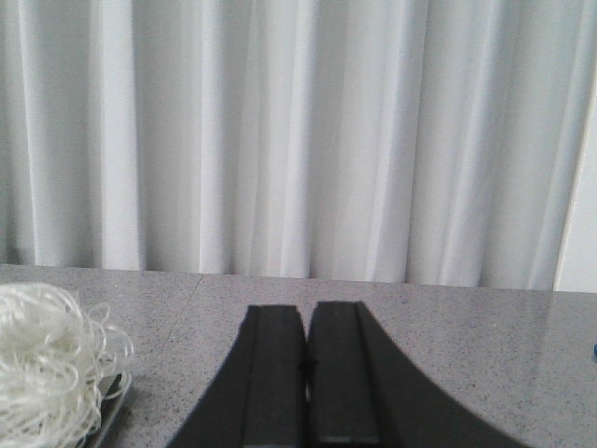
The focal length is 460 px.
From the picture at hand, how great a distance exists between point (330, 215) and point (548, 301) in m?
0.352

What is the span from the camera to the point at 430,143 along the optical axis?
712 mm

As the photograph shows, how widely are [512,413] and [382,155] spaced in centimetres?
38.7

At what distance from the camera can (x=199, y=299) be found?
0.644 metres

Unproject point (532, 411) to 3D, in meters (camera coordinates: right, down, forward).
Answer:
(0.227, 0.190, 0.445)

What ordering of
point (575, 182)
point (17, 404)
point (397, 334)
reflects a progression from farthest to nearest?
1. point (575, 182)
2. point (397, 334)
3. point (17, 404)

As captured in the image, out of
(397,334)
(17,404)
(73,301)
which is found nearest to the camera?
(17,404)

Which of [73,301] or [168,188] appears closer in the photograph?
[73,301]

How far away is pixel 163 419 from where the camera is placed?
0.409 m

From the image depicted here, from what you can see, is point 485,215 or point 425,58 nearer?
point 425,58

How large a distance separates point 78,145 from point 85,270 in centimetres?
19.6

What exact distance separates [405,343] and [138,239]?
435 millimetres

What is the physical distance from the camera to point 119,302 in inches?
24.48

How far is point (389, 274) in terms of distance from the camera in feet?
2.447

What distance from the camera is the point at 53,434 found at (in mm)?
323

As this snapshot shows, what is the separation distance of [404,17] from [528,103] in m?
0.231

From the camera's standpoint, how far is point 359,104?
0.693m

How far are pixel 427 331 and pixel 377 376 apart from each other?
21.51 inches

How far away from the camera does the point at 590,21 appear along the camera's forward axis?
655 mm

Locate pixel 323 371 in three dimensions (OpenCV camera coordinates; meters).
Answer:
(0.005, 0.029, 0.084)

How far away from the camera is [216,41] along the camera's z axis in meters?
0.657

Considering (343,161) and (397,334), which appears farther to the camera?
(343,161)

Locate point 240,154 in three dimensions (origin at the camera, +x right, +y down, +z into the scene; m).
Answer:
(-0.086, -0.092, 0.716)
